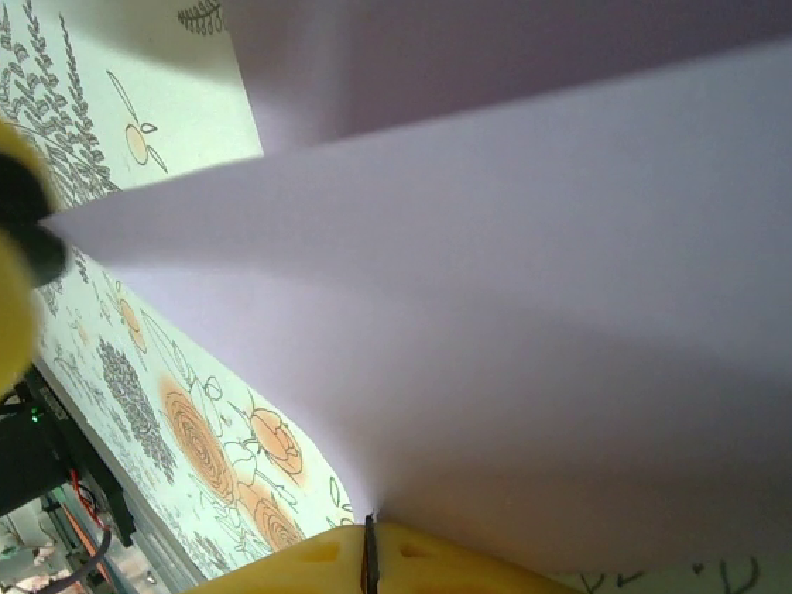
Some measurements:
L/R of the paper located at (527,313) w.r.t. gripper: right
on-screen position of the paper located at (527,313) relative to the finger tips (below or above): above
